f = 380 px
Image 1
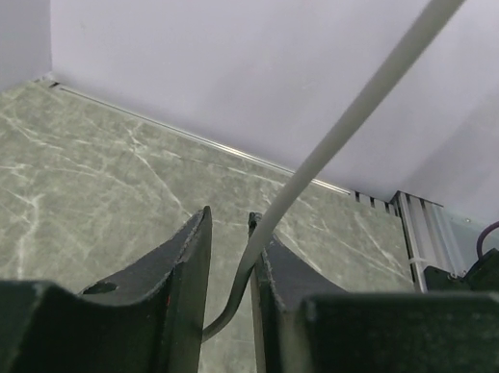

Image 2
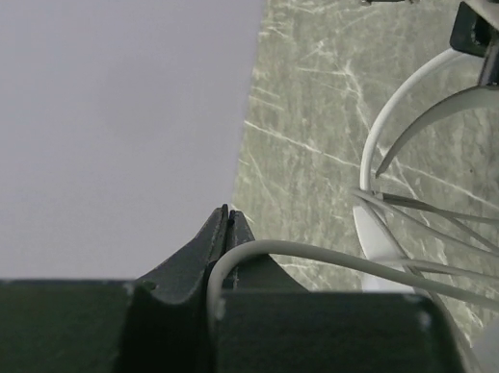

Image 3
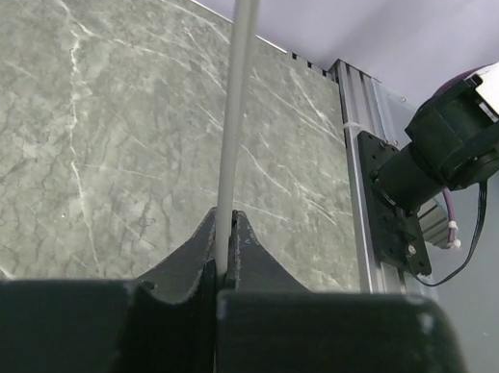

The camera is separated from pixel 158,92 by 36.9 centimetres.
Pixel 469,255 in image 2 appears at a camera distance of 40.7 centimetres.
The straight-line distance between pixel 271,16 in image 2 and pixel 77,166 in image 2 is 41.5 centimetres.
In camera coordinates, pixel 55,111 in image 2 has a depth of 45.7 centimetres.
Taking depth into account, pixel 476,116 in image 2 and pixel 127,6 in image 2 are 46.1 centimetres apart.
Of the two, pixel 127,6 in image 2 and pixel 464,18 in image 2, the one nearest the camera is pixel 464,18 in image 2.
